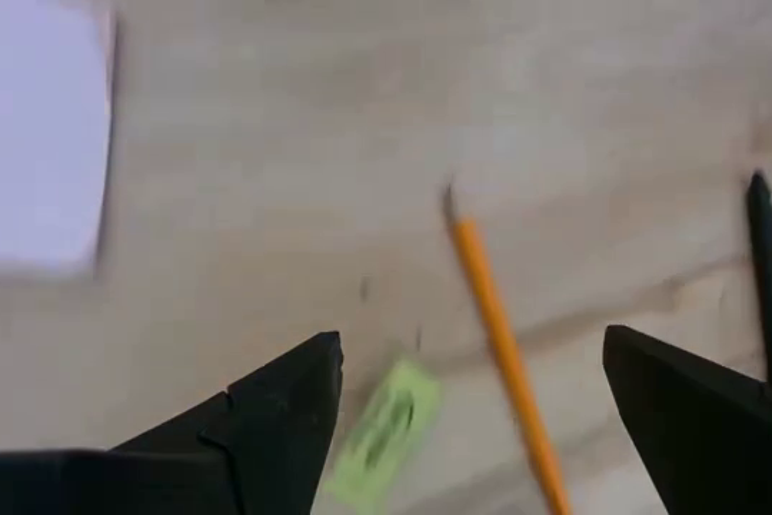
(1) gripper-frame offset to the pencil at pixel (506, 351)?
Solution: Right: 1.9 centimeters, down: 3.6 centimeters, forward: 5.7 centimeters
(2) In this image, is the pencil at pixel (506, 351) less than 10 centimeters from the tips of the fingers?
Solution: Yep
